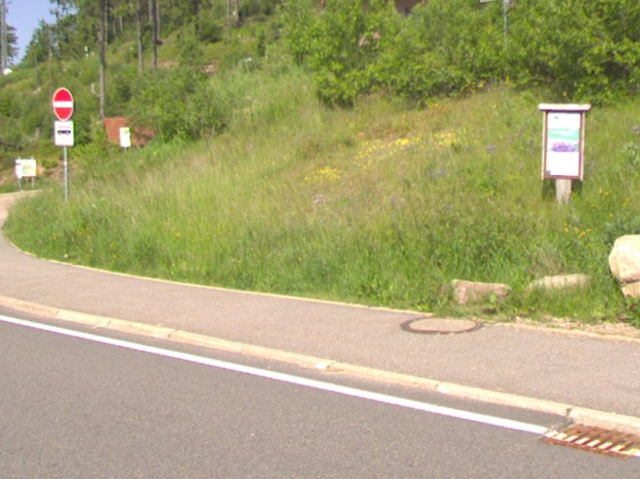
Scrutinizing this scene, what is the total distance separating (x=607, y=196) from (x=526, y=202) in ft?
4.45

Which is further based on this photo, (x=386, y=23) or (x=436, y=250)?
(x=386, y=23)

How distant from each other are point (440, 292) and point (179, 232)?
549cm

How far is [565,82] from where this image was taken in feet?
62.0

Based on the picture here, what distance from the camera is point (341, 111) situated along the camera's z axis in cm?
2426

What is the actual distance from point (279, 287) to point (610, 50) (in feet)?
29.8

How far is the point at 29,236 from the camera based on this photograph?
16760mm

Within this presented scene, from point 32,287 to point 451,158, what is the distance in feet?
22.0

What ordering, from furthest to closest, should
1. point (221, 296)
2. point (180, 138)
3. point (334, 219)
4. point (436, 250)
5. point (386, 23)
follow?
point (180, 138) > point (386, 23) > point (334, 219) > point (221, 296) > point (436, 250)

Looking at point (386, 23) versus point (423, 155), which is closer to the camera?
point (423, 155)

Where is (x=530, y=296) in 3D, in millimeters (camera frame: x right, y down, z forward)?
(2009, 529, 8160)

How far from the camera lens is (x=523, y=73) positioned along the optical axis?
2158cm

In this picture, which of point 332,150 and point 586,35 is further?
point 332,150

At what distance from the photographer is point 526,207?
10.0 meters

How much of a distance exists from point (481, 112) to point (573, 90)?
2209mm

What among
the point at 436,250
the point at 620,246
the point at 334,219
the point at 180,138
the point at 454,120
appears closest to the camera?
the point at 620,246

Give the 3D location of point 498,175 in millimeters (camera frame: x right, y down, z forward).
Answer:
(2737, -958, 12957)

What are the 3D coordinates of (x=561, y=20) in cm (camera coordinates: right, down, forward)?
(467, -410, 1609)

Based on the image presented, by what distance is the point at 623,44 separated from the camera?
15.9 meters

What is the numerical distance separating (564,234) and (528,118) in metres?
6.89

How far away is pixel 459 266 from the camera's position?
9.21m

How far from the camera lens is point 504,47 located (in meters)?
20.5

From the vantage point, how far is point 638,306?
25.1 ft
